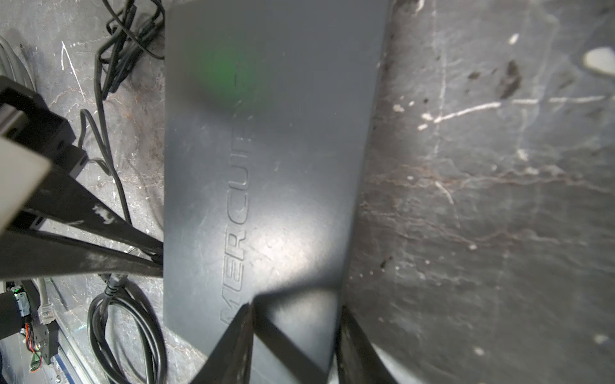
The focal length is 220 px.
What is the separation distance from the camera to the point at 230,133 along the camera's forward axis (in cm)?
9.0

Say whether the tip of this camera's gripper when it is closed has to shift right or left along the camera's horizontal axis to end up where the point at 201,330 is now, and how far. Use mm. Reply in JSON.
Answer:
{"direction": "left", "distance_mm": 47}

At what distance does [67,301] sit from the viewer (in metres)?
0.284

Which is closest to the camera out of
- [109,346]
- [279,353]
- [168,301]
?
[279,353]

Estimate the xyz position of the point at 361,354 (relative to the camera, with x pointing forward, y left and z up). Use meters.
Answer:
(0.069, -0.021, -0.048)

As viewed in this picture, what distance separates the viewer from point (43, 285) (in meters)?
0.305

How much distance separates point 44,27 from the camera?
0.232 metres

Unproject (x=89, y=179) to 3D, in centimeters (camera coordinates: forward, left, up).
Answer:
(21.5, 20.4, 1.2)

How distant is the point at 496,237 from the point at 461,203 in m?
0.014

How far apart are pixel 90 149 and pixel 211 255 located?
0.200 meters

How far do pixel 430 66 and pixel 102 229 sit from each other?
16.4cm

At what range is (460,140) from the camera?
7.5 cm

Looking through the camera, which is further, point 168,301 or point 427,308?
point 168,301

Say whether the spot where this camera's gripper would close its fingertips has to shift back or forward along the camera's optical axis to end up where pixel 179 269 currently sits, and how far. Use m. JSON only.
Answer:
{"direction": "forward", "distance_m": 0.020}

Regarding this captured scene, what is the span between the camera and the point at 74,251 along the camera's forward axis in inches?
4.05

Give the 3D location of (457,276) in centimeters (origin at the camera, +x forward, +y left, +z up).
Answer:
(7.9, -6.0, -2.9)

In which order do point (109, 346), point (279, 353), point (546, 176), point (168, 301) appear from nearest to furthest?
1. point (546, 176)
2. point (279, 353)
3. point (168, 301)
4. point (109, 346)

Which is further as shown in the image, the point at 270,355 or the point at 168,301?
the point at 168,301

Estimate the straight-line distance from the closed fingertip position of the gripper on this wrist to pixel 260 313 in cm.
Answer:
1.4

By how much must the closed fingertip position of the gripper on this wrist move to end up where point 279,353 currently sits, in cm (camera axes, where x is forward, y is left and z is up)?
(-0.4, 0.5, -1.3)

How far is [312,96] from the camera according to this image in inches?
2.89

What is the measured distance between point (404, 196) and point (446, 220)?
0.053 ft

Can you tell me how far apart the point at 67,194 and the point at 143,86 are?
3.63 inches

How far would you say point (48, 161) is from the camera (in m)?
0.098

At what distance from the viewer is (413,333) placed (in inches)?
3.45

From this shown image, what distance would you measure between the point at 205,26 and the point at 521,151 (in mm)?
124
